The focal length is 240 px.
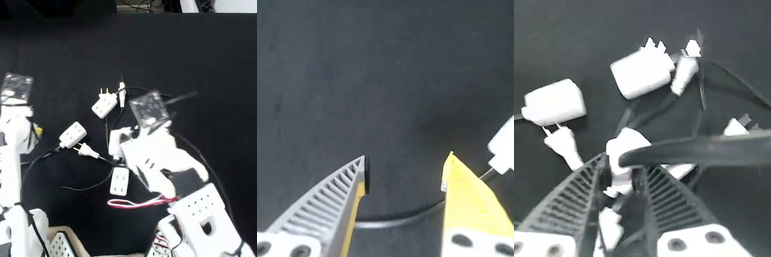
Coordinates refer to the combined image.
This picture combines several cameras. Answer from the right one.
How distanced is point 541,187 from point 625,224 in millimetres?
83

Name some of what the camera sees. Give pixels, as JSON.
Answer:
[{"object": "blurry black cable", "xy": [712, 150]}, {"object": "small white plastic plug", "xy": [626, 144]}]

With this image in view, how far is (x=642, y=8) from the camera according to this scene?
281mm

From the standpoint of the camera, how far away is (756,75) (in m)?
0.249

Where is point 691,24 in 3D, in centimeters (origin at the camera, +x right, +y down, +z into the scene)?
(5.4, -11.6, 27.2)

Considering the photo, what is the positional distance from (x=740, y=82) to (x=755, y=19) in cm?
8.3

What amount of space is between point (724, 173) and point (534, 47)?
0.782 ft

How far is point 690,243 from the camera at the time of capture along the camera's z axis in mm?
74

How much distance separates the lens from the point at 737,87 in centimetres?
24.6

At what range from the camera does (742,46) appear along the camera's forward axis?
26.1 cm

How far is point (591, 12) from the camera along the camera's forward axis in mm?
282

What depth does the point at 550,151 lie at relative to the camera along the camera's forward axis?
0.230 m

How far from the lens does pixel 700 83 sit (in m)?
0.248

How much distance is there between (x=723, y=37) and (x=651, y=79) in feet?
0.331

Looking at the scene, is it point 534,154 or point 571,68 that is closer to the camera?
point 534,154

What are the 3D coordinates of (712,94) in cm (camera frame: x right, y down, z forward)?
(7.0, -3.5, 24.4)

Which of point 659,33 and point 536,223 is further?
point 659,33

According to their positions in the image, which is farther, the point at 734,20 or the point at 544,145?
the point at 734,20
